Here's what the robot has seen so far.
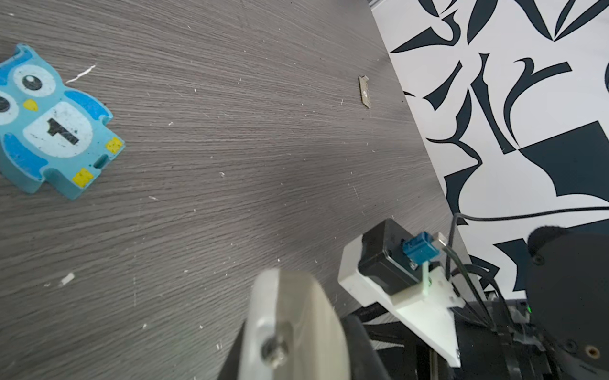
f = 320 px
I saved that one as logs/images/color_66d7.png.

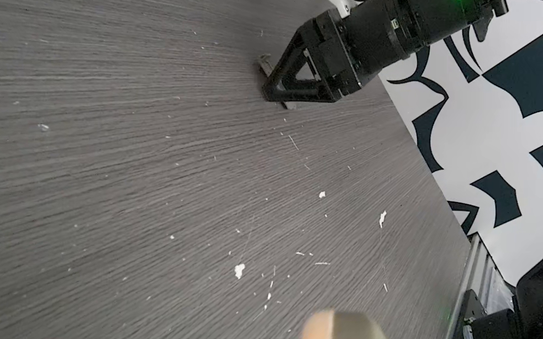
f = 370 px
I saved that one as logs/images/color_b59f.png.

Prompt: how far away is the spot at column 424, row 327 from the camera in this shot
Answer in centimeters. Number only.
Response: 38.7

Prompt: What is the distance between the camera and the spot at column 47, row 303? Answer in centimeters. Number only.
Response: 18.8

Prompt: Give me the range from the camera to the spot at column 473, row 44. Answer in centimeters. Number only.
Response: 63.4

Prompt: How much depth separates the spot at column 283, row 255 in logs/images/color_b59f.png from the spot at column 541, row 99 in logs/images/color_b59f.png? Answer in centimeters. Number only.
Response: 28.3

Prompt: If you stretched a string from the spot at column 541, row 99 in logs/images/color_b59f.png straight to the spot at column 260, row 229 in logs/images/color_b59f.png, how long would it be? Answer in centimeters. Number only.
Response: 58.8

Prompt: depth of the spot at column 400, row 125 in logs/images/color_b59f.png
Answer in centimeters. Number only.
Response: 65.6

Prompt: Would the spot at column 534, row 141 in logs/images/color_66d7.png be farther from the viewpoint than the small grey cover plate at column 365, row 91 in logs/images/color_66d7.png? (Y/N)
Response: Y

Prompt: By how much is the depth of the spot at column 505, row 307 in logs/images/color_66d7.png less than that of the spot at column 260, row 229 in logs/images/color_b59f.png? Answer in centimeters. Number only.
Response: 6.9

